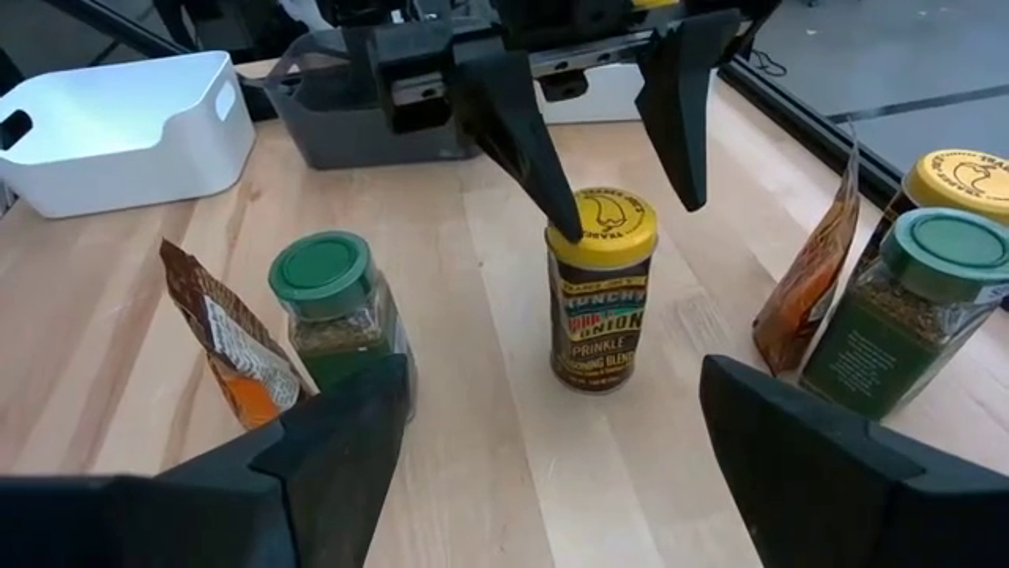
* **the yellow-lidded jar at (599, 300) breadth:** 2in.
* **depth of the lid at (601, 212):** 9in.
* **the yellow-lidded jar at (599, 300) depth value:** 9in.
